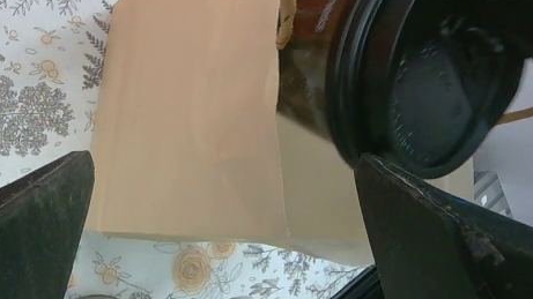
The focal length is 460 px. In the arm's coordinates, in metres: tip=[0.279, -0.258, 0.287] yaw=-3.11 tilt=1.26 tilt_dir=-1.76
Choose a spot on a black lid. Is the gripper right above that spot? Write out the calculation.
Black lid: pixel (421, 82)
Spot straight below the gripper: (39, 217)
Offset right in the picture ≈ 0.050 m
Offset up in the picture ≈ 0.026 m
Picture right, in the arm's axes = (cos(yaw), sin(yaw)) = (cos(-3.11), sin(-3.11)) = (-1.000, -0.032)
Picture up, in the arm's axes = (-sin(yaw), cos(yaw)) = (0.032, -1.000)
Move = offset right × picture right + offset up × picture up = 0.050 × (-1.000, -0.032) + 0.026 × (0.032, -1.000) = (-0.049, -0.028) m
Goal = tip + move = (0.279, -0.258) + (-0.049, -0.028) = (0.230, -0.286) m
Distance to move = √((-0.049)² + (-0.028)²) = 0.056 m
Lined up (within 0.02 m)? 0.056 ≥ 0.02, so no
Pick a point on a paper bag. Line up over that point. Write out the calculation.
Paper bag: pixel (198, 162)
Spot straight below the gripper: (39, 217)
Offset right in the picture ≈ 0.024 m
Offset up in the picture ≈ 0.013 m
Picture right, in the arm's axes = (cos(yaw), sin(yaw)) = (cos(-3.11), sin(-3.11)) = (-1.000, -0.032)
Picture up, in the arm's axes = (-sin(yaw), cos(yaw)) = (0.032, -1.000)
Move = offset right × picture right + offset up × picture up = 0.024 × (-1.000, -0.032) + 0.013 × (0.032, -1.000) = (-0.024, -0.014) m
Goal = tip + move = (0.279, -0.258) + (-0.024, -0.014) = (0.255, -0.272) m
Distance to move = √((-0.024)² + (-0.014)²) = 0.028 m
Lined up before moving (within 0.02 m)? 0.028 ≥ 0.02, so no
